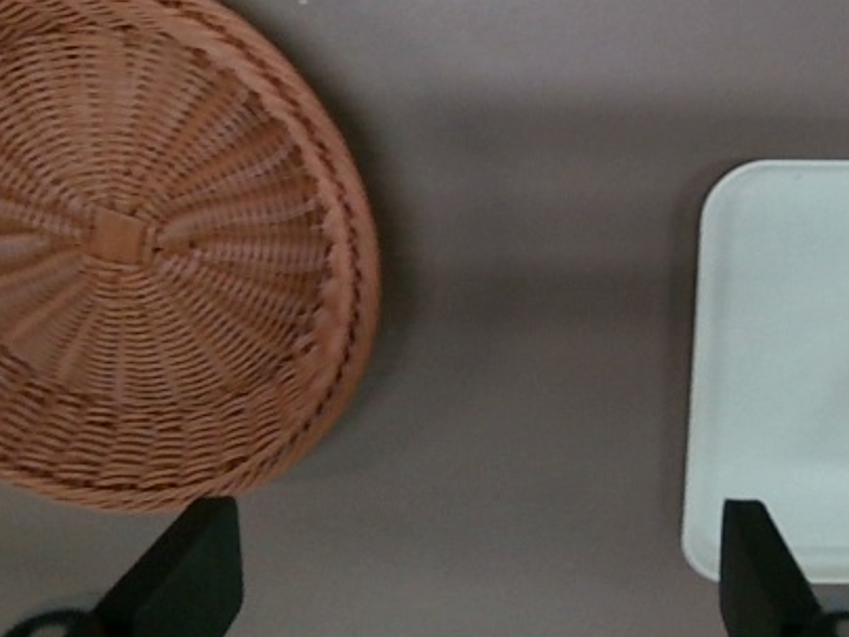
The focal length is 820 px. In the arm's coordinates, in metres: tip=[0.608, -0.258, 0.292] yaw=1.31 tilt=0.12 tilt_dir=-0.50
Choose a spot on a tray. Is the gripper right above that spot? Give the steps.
Tray: at (795, 364)
Where the gripper would land: (536, 195)
Offset right in the image ≈ 0.147 m
Offset up in the image ≈ -0.101 m
Image right, in the arm's axes = (cos(yaw), sin(yaw)) = (cos(1.31), sin(1.31)) = (0.258, 0.966)
Image up, in the arm's axes = (-sin(yaw), cos(yaw)) = (-0.966, 0.258)
Move = offset right * image right + offset up * image up = 0.147 * (0.258, 0.966) + (-0.101) * (-0.966, 0.258) = (0.135, 0.116) m
Goal = tip + move = (0.608, -0.258) + (0.135, 0.116) = (0.743, -0.142) m
Length of the move = sqrt(0.135^2 + 0.116^2) = 0.178 m
Lined up (within 0.02 m)? 0.178 >= 0.02, so no
